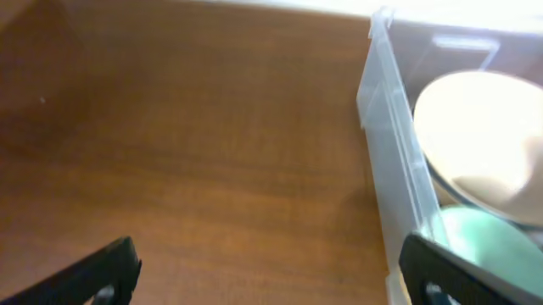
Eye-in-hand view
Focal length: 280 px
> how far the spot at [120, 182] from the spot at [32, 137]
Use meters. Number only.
0.155
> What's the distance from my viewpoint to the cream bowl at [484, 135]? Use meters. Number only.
0.367
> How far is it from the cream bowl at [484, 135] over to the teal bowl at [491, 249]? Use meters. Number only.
0.175
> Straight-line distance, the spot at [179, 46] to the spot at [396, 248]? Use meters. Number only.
0.466
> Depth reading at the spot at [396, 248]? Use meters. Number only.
0.281
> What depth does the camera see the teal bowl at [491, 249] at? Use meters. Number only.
0.260
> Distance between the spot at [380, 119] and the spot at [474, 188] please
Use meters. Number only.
0.154
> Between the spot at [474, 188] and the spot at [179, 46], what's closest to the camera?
spot at [474, 188]
